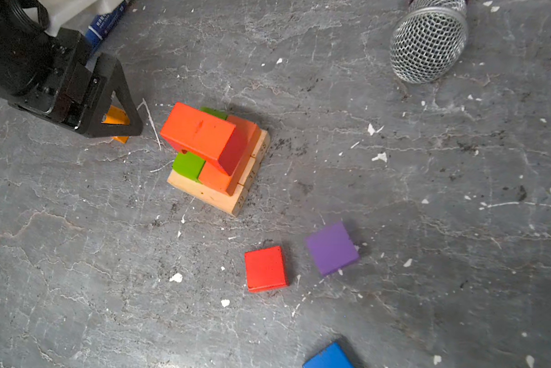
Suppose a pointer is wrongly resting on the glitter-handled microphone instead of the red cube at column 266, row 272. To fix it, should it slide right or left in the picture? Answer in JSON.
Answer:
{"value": "left"}
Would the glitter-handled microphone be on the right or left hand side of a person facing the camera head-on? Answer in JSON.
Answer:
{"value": "left"}
